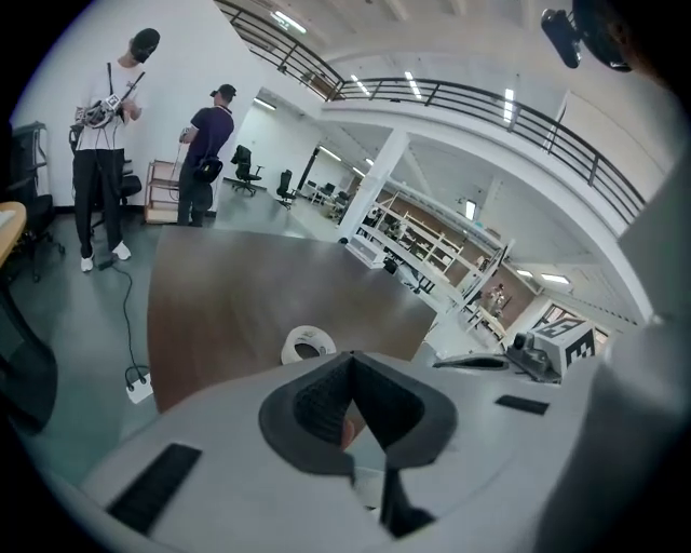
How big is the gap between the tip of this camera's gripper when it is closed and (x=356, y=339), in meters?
0.393

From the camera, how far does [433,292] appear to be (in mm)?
5345

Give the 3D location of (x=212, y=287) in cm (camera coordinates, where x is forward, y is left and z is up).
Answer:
(35.4, 35.6, -3.5)

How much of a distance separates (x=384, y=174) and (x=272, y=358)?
282.3cm

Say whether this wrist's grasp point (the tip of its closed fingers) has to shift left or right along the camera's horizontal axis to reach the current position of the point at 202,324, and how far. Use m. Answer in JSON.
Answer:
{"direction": "left", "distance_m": 0.318}

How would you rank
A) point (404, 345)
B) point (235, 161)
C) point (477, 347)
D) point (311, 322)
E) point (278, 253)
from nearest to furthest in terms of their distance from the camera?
point (311, 322)
point (404, 345)
point (278, 253)
point (235, 161)
point (477, 347)

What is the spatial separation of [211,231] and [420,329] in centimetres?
99.8

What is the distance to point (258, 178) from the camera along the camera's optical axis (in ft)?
12.270

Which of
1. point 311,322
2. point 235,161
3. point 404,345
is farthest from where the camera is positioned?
point 235,161

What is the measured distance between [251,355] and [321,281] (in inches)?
15.62

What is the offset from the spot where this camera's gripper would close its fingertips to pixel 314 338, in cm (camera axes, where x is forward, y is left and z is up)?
(26.2, 8.8, -10.1)

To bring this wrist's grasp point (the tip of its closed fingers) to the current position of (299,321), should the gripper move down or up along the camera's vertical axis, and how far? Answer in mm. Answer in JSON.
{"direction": "down", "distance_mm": 76}

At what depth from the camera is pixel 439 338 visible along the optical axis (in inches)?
119.91

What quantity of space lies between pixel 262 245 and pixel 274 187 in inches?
214.99

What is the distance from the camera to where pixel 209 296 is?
33.2cm

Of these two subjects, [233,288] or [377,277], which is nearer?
[233,288]

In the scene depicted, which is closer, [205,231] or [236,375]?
[236,375]

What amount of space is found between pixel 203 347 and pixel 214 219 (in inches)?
107.62

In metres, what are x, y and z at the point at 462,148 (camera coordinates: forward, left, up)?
(1.530, -1.472, 1.626)

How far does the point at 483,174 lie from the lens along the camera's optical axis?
2188 mm

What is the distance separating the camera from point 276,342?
341mm

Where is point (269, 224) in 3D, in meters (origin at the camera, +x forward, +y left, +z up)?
(3.019, 1.584, 1.014)

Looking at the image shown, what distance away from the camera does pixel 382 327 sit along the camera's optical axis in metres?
0.587

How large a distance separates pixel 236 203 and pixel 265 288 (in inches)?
145.24

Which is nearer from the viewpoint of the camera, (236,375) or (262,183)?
(236,375)

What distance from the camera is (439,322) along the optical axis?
253.1cm

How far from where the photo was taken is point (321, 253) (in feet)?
2.864
